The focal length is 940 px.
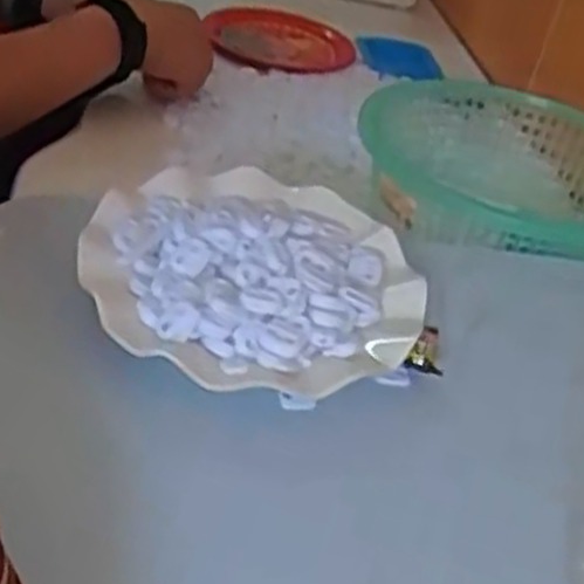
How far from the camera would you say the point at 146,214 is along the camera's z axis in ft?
1.743

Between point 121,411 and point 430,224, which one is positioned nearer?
point 121,411

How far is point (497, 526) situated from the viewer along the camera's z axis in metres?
0.443

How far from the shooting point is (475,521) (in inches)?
17.31

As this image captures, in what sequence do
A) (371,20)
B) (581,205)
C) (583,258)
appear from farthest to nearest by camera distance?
(371,20) → (581,205) → (583,258)

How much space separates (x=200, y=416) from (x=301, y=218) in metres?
0.172

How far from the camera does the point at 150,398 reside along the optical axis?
43.8cm

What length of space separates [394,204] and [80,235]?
0.889 ft

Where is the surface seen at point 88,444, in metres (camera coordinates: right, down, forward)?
(-0.097, 0.073, 0.447)

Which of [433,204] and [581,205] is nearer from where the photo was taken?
[433,204]

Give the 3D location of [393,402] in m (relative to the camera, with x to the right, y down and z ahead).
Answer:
(0.053, 0.057, 0.493)

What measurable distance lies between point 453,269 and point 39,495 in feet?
0.909

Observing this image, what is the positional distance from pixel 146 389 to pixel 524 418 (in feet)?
0.666

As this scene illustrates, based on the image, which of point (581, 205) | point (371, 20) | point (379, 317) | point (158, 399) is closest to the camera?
point (158, 399)

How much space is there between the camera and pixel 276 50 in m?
1.055

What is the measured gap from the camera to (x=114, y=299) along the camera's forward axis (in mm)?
461

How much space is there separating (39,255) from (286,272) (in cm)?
13.5

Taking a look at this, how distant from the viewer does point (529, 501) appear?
46.0 centimetres

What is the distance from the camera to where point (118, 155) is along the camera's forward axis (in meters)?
0.856

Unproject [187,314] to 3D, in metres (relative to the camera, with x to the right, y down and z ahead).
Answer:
(-0.051, 0.011, 0.461)

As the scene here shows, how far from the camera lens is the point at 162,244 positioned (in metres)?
0.516

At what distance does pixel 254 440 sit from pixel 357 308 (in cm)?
10.5
